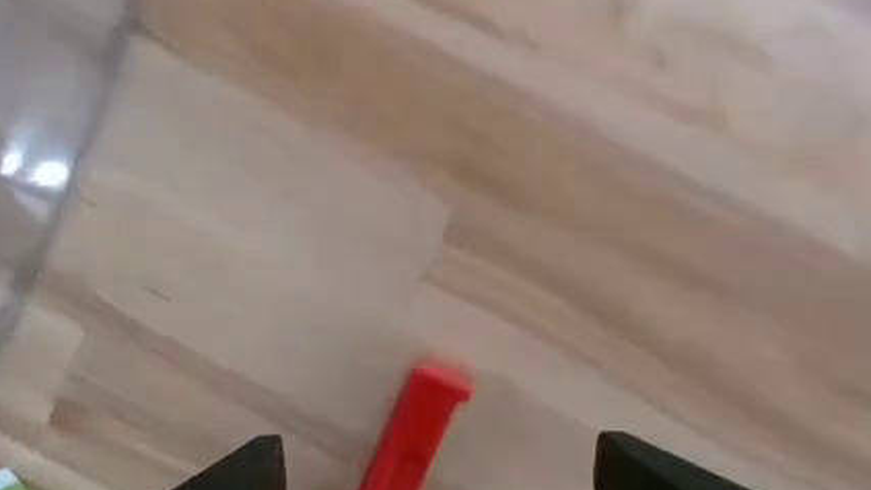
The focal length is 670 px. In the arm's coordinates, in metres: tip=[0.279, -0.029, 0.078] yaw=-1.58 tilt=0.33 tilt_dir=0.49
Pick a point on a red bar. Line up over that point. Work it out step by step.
Red bar: pixel (398, 480)
Spot straight below the gripper: (476, 386)
Offset right in the image ~ -0.017 m
Offset up in the image ~ -0.019 m
Image right, in the arm's axes = (cos(yaw), sin(yaw)) = (cos(-1.58), sin(-1.58)) = (-0.009, -1.000)
Image up, in the arm's axes = (-sin(yaw), cos(yaw)) = (1.000, -0.009)
Move = offset right * image right + offset up * image up = -0.017 * (-0.009, -1.000) + (-0.019) * (1.000, -0.009) = (-0.019, 0.017) m
New position = tip + move = (0.279, -0.029) + (-0.019, 0.017) = (0.260, -0.012) m
Length of the move = sqrt((-0.019)**2 + 0.017**2) = 0.025 m
Lined up already (within 0.02 m)? 0.025 >= 0.02, so no
